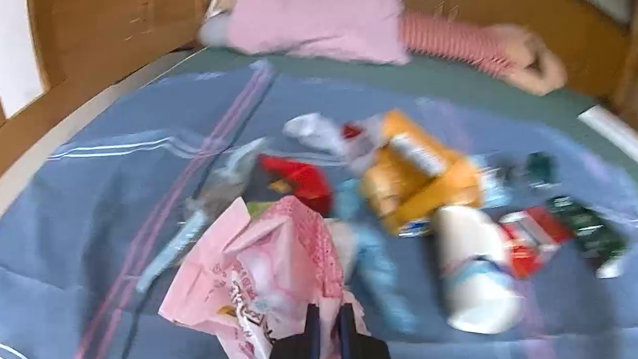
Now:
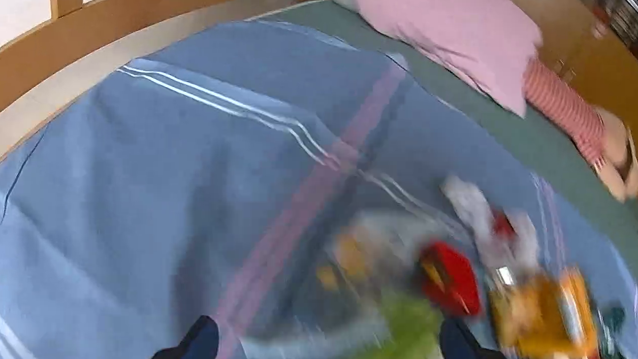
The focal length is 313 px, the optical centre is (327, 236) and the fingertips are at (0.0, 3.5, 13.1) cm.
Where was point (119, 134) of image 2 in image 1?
[51, 195]
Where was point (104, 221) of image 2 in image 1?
[46, 247]
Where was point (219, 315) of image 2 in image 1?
[120, 273]
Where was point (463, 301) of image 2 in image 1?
[310, 194]
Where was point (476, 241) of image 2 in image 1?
[337, 156]
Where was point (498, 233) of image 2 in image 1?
[350, 140]
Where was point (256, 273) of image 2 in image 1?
[144, 238]
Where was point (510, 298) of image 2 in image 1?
[369, 179]
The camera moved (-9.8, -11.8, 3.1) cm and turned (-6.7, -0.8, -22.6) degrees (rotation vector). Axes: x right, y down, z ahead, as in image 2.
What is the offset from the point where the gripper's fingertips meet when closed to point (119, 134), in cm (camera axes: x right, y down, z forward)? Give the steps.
Match in image 1: (51, 195)
Lens distortion: too large to triangulate
Depth by eye ≈ 24.3 cm
Right of the camera ≈ -20.3 cm
Down from the camera ≈ -9.9 cm
Offset = (right, down, depth) - fingertips = (-20.3, -9.9, 24.3) - (0.0, 3.5, 13.1) = (-20.3, -13.4, 11.2) cm
Between the fingers? no
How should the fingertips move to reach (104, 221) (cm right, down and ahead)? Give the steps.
Match in image 1: (46, 247)
Lens distortion: too large to triangulate
Depth by eye ≈ 19.8 cm
Right of the camera ≈ -17.4 cm
Down from the camera ≈ -1.2 cm
Offset = (right, down, depth) - fingertips = (-17.4, -1.2, 19.8) - (0.0, 3.5, 13.1) = (-17.4, -4.7, 6.7) cm
Between the fingers? no
